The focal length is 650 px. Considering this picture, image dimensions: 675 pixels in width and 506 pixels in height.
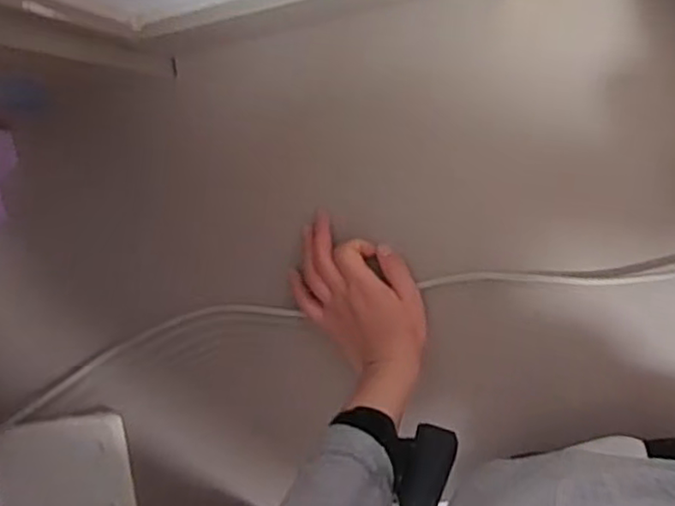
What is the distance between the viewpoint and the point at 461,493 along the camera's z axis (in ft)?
1.570

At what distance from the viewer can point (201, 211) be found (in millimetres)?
779

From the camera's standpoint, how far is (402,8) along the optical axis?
0.573m

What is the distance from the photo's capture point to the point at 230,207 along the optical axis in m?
0.787

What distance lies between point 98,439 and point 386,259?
1.103ft

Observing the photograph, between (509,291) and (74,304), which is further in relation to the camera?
(74,304)

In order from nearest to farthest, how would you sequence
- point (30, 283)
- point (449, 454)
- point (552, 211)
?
point (449, 454) < point (552, 211) < point (30, 283)

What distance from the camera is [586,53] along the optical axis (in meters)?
0.528

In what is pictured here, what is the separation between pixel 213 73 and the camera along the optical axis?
70.4cm

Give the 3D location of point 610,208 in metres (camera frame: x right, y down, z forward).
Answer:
(0.243, -0.039, 0.550)

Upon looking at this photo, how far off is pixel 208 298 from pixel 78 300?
5.42 inches

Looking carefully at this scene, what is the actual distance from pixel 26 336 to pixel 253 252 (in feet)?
0.845

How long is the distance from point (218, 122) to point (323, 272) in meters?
0.249

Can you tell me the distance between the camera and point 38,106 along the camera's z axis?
0.668 m

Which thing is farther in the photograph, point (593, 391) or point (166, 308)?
point (166, 308)

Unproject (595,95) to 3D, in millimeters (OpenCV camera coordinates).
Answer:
(227, -138, 535)

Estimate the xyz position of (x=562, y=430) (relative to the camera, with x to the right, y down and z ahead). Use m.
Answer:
(0.209, 0.163, 0.597)

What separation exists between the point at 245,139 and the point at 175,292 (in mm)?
200

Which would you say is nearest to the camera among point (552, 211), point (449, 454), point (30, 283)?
point (449, 454)

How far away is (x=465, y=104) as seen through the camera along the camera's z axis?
1.913ft

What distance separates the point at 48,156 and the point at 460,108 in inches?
16.53

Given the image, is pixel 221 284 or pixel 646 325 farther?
pixel 221 284

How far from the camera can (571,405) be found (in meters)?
0.594
